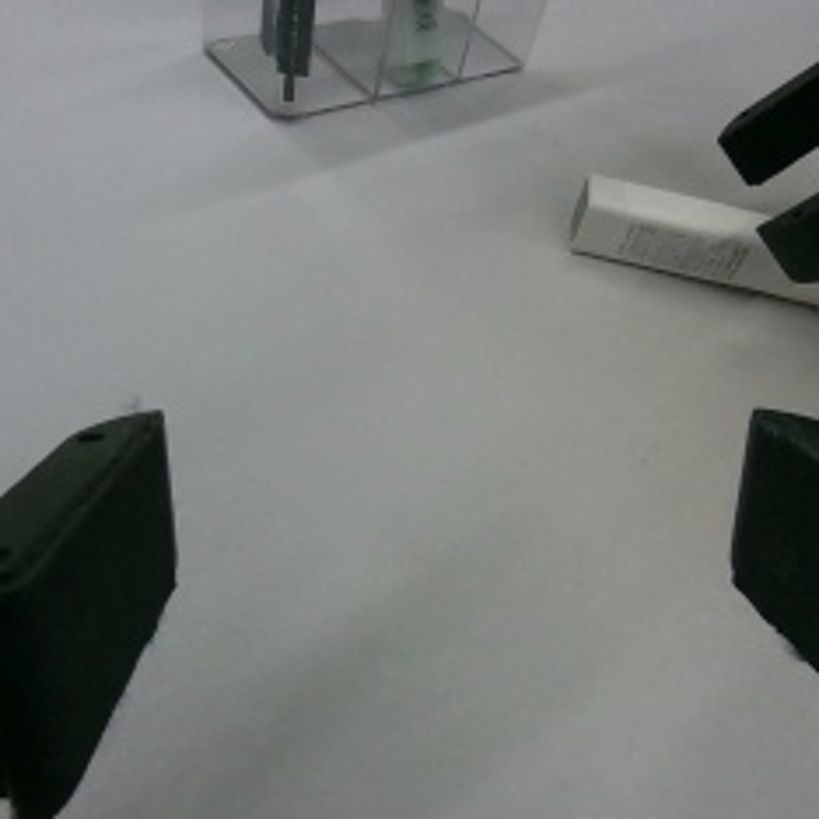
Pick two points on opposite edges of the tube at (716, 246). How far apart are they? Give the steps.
Physical span: about 2.4 cm
Endpoints: (709, 280), (727, 205)
Apparent span = sqrt((727 - 709)^2 + (280 - 205)^2) = 77 px
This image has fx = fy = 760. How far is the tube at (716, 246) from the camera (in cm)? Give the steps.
Depth = focal length * physical span / apparent span = 760 * 2.4 / 77 = 23.7 cm
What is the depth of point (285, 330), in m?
0.204
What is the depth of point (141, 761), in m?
0.132
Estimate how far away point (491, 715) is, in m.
0.148
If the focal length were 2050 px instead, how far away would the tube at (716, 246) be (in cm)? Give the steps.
Depth = focal length * physical span / apparent span = 2050 * 2.4 / 77 = 63.9 cm
